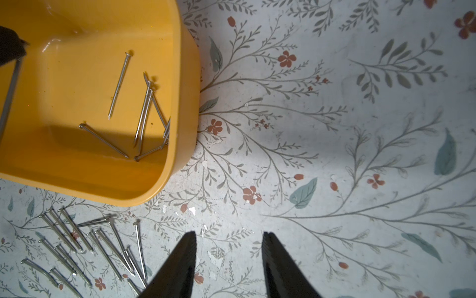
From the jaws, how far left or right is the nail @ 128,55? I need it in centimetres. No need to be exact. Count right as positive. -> -12
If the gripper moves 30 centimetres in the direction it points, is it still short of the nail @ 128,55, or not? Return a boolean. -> False
